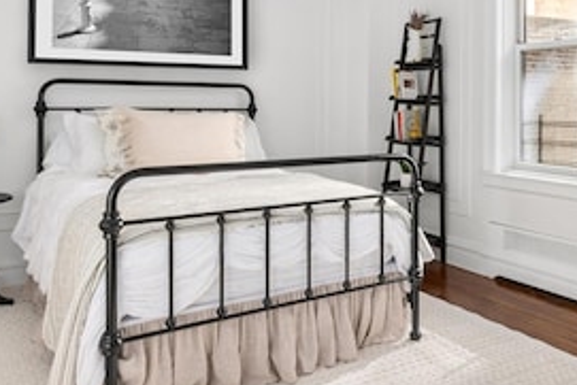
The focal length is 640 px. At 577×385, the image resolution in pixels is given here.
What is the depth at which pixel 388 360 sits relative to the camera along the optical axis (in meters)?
2.86

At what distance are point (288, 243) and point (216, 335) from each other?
1.43 ft

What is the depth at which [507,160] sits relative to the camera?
13.2ft

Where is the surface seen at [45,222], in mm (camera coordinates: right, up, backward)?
(-1112, -117, -3309)

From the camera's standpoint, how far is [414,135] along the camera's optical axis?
454cm

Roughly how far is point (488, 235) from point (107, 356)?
2573mm

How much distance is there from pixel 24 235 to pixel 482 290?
8.50 ft

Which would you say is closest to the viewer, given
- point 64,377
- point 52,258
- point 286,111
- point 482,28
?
point 64,377

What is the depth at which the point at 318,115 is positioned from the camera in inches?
200

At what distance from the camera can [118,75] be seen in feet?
14.3

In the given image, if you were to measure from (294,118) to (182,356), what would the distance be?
8.97ft

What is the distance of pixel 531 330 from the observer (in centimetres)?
313

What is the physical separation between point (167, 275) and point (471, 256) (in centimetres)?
241

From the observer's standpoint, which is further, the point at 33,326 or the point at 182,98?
the point at 182,98

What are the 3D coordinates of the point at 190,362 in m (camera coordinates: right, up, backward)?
(-0.34, -0.62, -2.59)

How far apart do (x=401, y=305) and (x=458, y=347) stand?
32 centimetres

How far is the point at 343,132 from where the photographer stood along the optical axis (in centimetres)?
518

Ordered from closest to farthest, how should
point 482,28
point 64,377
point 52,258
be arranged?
point 64,377 → point 52,258 → point 482,28

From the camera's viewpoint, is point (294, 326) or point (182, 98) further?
point (182, 98)

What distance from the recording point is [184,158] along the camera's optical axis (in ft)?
12.4

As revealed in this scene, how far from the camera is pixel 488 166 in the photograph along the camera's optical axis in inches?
159

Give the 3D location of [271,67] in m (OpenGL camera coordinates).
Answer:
(-0.11, 0.96, -4.86)

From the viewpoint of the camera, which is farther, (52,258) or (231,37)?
(231,37)
